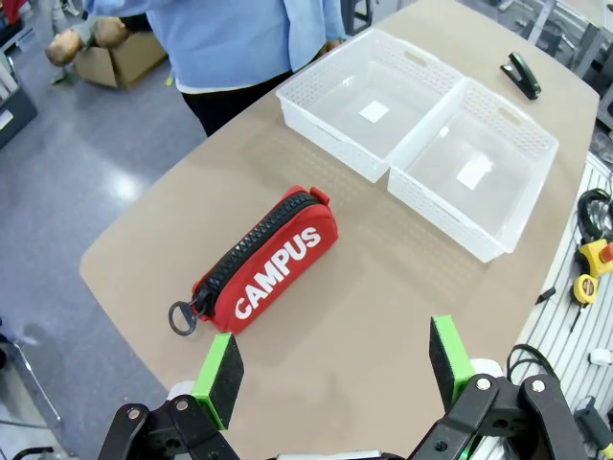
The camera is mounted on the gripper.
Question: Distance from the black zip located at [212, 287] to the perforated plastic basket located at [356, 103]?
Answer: Looks like 17.1 inches.

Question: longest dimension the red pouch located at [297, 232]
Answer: 8.4 inches or so.

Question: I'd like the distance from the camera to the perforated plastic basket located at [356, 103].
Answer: I'd estimate 24.2 inches.

